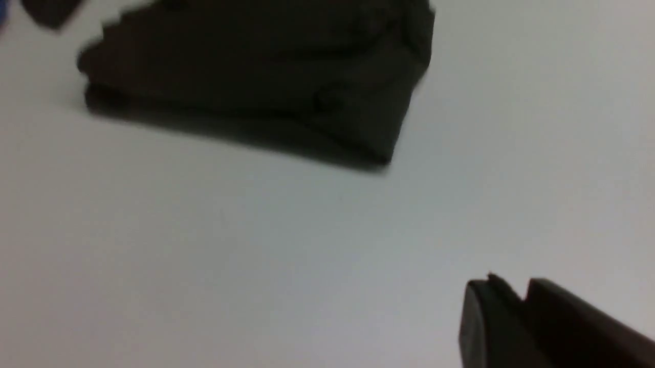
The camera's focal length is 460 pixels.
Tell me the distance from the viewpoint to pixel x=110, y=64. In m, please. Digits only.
0.470
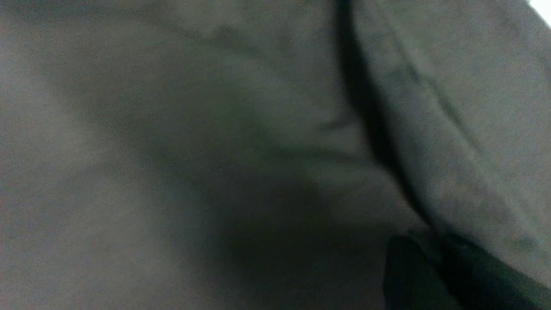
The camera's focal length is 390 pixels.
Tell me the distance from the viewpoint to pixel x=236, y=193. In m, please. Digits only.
0.144
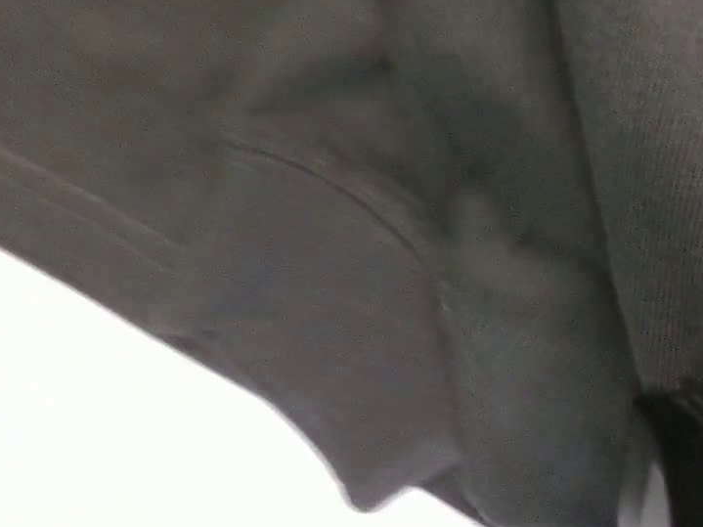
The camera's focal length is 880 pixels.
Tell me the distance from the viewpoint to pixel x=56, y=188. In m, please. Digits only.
0.227
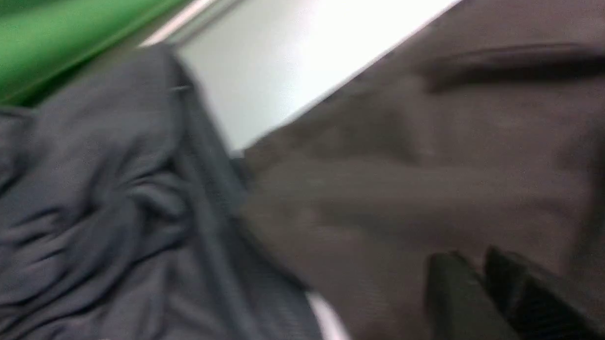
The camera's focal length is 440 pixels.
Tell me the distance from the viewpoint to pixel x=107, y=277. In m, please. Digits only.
0.232
